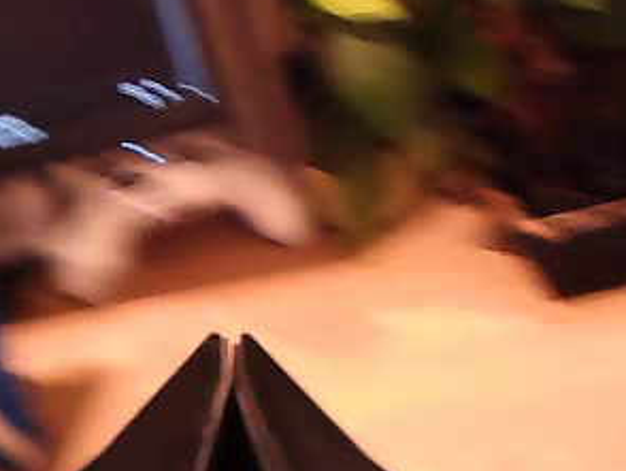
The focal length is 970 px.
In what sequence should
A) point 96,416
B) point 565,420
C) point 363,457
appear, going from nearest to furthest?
point 363,457
point 565,420
point 96,416

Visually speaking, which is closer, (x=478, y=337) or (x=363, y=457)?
(x=363, y=457)

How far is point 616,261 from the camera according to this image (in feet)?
1.450

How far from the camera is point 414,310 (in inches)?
19.21

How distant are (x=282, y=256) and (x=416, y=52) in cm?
18.3

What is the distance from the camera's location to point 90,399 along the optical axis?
0.492m

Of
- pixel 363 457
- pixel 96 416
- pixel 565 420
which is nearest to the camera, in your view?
pixel 363 457

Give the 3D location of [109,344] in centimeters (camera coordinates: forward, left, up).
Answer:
(53.9, 11.3, -6.1)

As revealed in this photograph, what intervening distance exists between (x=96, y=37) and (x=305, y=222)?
0.616 feet

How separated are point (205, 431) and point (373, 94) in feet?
1.124

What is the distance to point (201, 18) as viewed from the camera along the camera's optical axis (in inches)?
17.08

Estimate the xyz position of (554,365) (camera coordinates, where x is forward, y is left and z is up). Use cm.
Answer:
(42.3, -9.9, -5.3)

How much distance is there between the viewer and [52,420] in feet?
1.593

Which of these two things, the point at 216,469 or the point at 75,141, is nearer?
the point at 216,469

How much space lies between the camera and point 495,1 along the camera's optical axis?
1.234 ft

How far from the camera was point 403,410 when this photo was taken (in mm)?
421

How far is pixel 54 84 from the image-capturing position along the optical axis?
17.89 inches

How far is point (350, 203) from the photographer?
53.4cm

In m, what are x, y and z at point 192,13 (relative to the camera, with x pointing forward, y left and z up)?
(0.433, 0.055, 0.101)

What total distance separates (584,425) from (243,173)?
0.270 m

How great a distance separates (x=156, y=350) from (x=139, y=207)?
11.5cm

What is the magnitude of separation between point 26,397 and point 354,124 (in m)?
0.216
